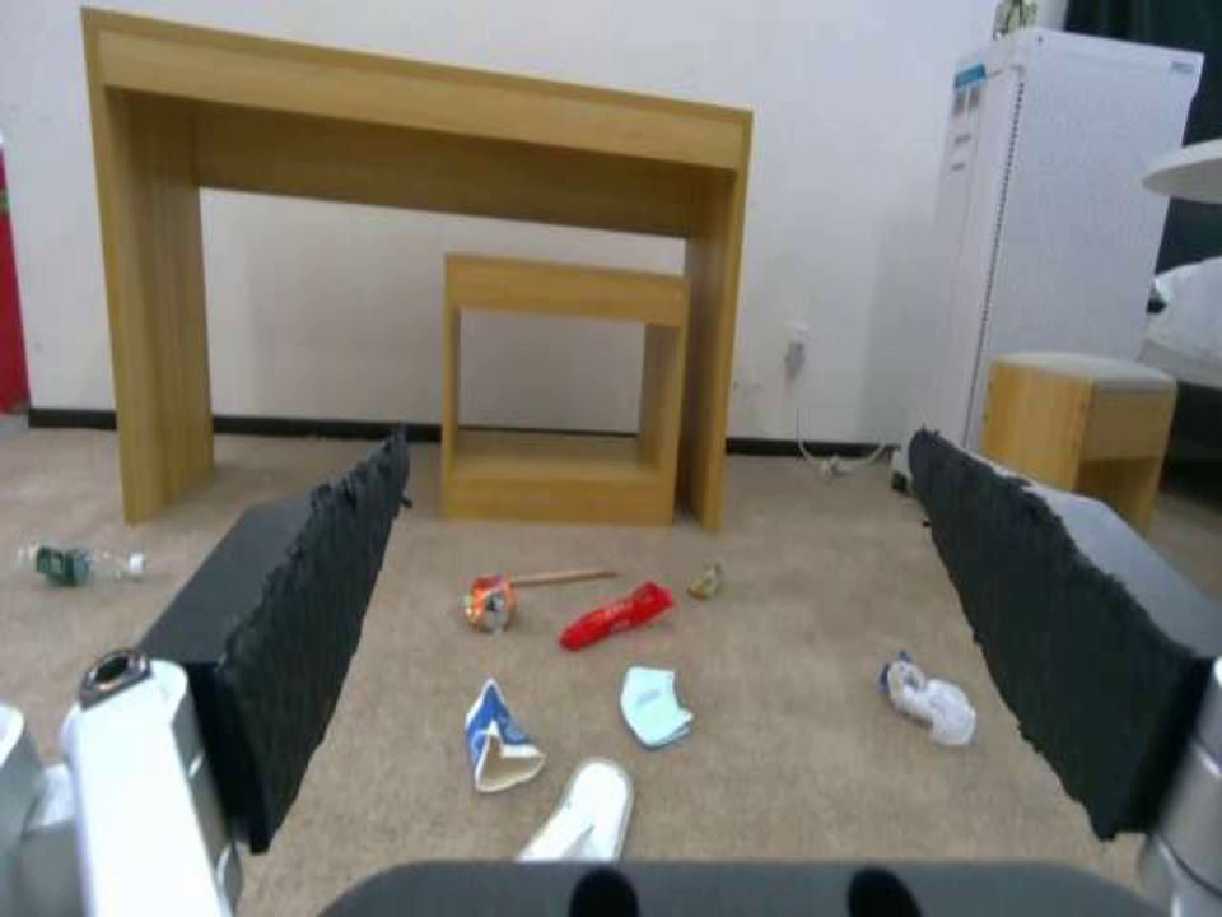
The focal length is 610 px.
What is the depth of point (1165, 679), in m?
0.073
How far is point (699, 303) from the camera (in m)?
1.629
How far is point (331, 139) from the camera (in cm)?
154.4
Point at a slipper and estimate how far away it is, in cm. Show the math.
Position in the image: (587, 825)
Edges: (558, 806), (621, 847)
Span in the image = sqrt((621 - 558)^2 + (847 - 806)^2) = 75 px
Actual span: about 8.4 cm
Distance = focal length * actual span / span in the image = 610 * 8.4 / 75 = 68.3 cm
